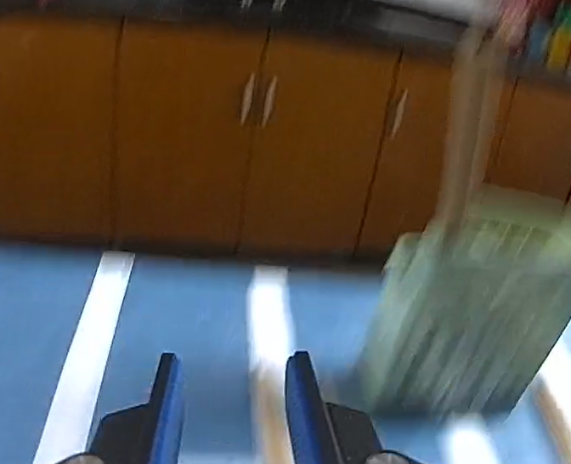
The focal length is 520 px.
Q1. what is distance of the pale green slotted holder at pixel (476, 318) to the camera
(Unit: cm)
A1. 29.9 centimetres

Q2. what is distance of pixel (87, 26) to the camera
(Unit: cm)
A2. 120.0 centimetres

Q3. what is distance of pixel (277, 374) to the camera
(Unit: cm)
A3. 36.0 centimetres

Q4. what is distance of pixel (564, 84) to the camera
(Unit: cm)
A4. 151.3 centimetres

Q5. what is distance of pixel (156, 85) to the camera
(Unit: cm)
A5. 131.5 centimetres

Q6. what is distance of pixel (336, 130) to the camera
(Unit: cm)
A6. 147.4 centimetres

